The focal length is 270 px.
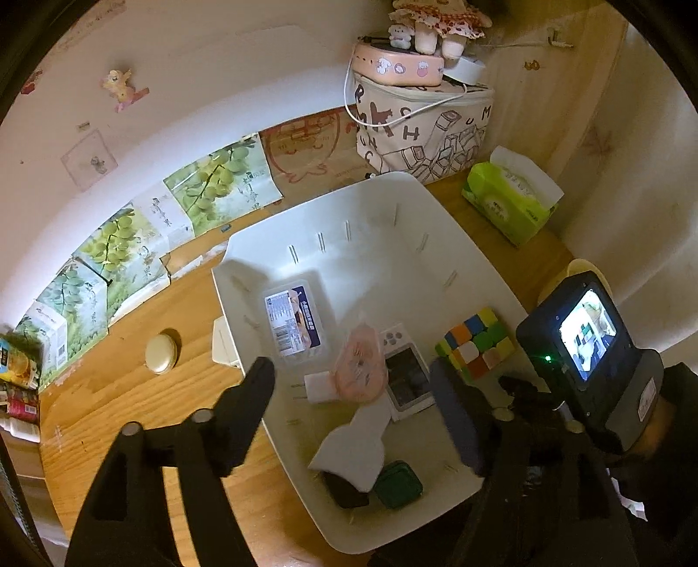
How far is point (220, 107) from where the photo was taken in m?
0.26

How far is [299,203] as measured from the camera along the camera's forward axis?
0.39 meters

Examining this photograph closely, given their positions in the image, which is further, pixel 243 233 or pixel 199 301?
pixel 199 301

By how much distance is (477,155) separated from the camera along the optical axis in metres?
0.40

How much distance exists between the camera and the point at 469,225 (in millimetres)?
370

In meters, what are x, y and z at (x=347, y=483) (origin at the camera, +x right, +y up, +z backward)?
(-0.002, -0.176, -0.201)

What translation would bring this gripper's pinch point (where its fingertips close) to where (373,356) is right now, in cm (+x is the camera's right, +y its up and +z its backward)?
(2.2, -2.6, -11.4)

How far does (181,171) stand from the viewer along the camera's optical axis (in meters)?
0.30

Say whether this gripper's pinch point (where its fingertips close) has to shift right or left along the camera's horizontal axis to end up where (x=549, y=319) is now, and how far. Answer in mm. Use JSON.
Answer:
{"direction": "right", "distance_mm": 131}

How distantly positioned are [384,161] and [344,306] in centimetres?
24.4

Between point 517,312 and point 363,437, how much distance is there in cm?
18.3

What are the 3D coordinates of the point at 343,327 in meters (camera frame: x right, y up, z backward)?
(-0.007, -0.041, -0.300)

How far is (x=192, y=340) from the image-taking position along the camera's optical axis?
0.30 m

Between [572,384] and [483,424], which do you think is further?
[572,384]

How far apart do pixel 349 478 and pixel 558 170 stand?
483mm

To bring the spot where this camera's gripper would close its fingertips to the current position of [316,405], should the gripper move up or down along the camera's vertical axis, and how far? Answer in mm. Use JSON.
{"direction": "down", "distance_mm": 80}

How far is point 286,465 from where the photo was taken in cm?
16.7

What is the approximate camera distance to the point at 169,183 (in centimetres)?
30.6

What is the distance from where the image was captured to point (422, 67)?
0.24 m

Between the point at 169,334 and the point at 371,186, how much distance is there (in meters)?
0.33

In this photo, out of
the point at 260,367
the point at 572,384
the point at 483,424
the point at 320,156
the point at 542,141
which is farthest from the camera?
the point at 320,156

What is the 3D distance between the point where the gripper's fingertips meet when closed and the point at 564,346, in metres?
0.14

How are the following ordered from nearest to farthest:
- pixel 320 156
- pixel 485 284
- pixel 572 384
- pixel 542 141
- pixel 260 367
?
pixel 260 367 → pixel 572 384 → pixel 485 284 → pixel 542 141 → pixel 320 156

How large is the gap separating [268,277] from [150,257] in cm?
24.4

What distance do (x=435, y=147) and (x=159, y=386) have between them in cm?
50.6

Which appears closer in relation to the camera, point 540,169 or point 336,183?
point 540,169

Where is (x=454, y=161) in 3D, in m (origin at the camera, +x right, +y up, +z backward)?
(0.175, 0.217, -0.388)
